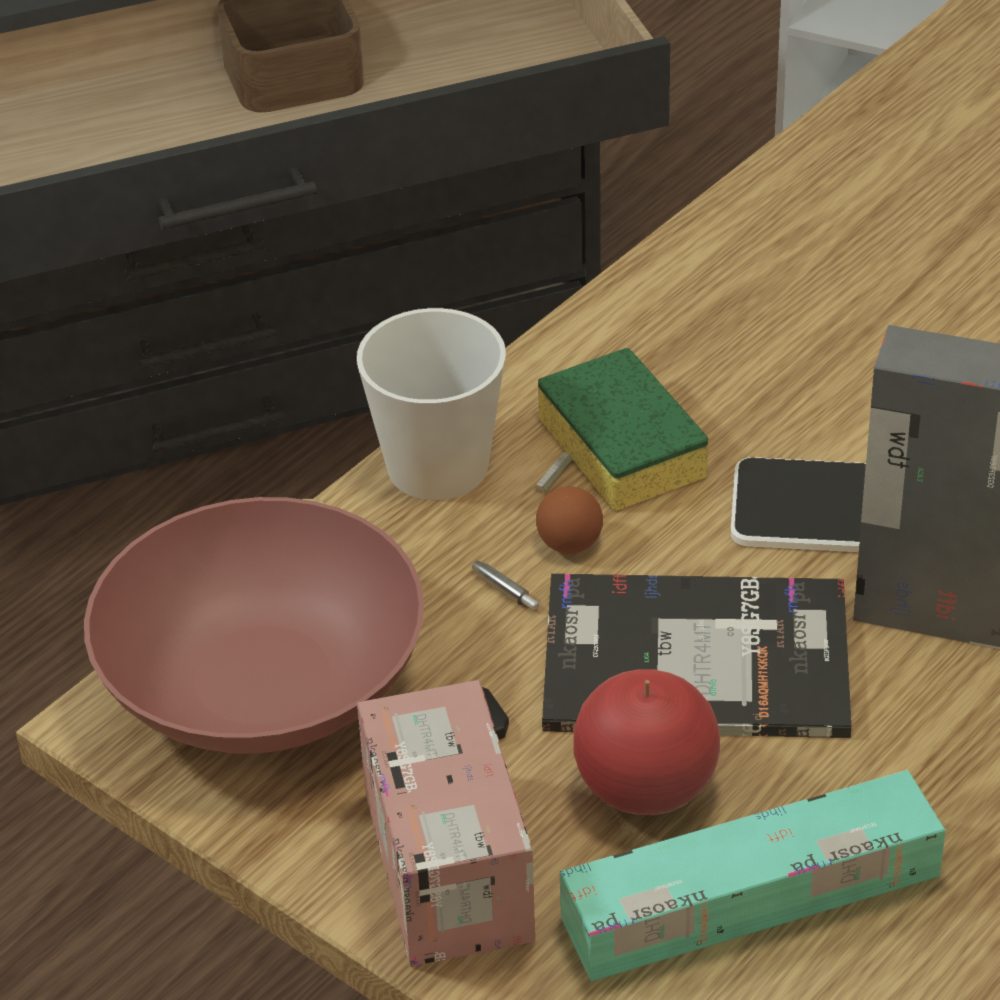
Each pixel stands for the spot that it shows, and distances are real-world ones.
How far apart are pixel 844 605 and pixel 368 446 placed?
1326 mm

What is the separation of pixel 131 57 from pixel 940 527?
1.272 metres

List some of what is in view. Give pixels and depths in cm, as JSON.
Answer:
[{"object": "bowl", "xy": [254, 623], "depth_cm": 157.2}]

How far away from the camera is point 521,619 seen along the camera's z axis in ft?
5.165

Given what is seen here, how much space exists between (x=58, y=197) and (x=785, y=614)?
956 mm

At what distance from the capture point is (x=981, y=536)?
149.2 cm

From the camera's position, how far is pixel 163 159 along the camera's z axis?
2.296 meters

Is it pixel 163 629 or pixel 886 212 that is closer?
pixel 163 629

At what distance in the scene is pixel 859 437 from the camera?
1683 mm

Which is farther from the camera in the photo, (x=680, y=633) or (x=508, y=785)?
(x=680, y=633)

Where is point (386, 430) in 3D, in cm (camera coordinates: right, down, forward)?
(-6.8, -4.1, 161.9)

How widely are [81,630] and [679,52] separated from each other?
46.13 inches

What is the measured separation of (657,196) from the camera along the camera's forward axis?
3.148 m

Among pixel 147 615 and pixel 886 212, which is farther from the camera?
pixel 886 212

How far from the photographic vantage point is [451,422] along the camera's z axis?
1598 mm

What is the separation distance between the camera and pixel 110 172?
2.286 metres

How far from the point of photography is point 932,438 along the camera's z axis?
4.780 feet

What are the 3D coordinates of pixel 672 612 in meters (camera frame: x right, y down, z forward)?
(0.099, 0.065, 1.562)
